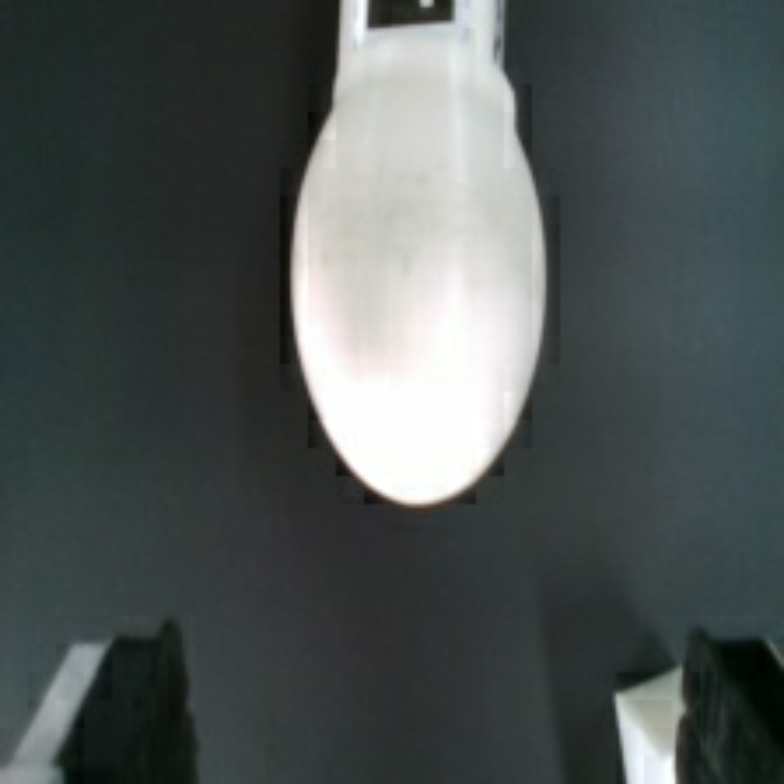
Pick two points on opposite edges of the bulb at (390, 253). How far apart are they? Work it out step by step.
True span: about 5.7 cm
Edge pixels: (292, 253), (544, 253)
Apparent span = 544 - 292 = 252 px
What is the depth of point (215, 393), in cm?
16.6
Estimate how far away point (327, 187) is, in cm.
11.8
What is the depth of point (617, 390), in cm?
16.8
